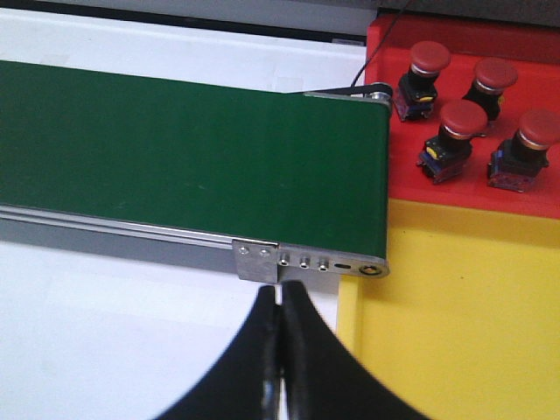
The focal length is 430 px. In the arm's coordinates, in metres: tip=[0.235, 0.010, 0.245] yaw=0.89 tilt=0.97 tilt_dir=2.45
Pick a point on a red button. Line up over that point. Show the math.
Red button: at (430, 56)
Spot straight below the gripper: below the image
Error right in the image ≈ 0.143 m
Error up in the image ≈ 0.302 m
Image right, in the arm's axes = (cos(yaw), sin(yaw)) = (cos(0.89), sin(0.89)) = (0.629, 0.777)
Image up, in the arm's axes = (-sin(yaw), cos(yaw)) = (-0.777, 0.629)
Move = error right × image right + error up × image up = 0.143 × (0.629, 0.777) + 0.302 × (-0.777, 0.629) = (-0.145, 0.301) m
Target = tip + move = (0.235, 0.010) + (-0.145, 0.301) = (0.090, 0.311) m
Length of the move = √((-0.145)² + 0.301²) = 0.334 m
Lined up already (within 0.02 m)? 0.334 ≥ 0.02, so no
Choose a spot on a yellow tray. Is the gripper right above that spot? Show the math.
Yellow tray: at (458, 332)
Spot straight below the gripper: below the image
Error right in the image ≈ 0.137 m
Error up in the image ≈ 0.070 m
Image right, in the arm's axes = (cos(yaw), sin(yaw)) = (cos(0.89), sin(0.89)) = (0.629, 0.777)
Image up, in the arm's axes = (-sin(yaw), cos(yaw)) = (-0.777, 0.629)
Move = error right × image right + error up × image up = 0.137 × (0.629, 0.777) + 0.070 × (-0.777, 0.629) = (0.032, 0.150) m
Target = tip + move = (0.235, 0.010) + (0.032, 0.150) = (0.267, 0.160) m
Length of the move = √(0.032² + 0.150²) = 0.153 m
Lined up (within 0.02 m)? 0.153 ≥ 0.02, so no
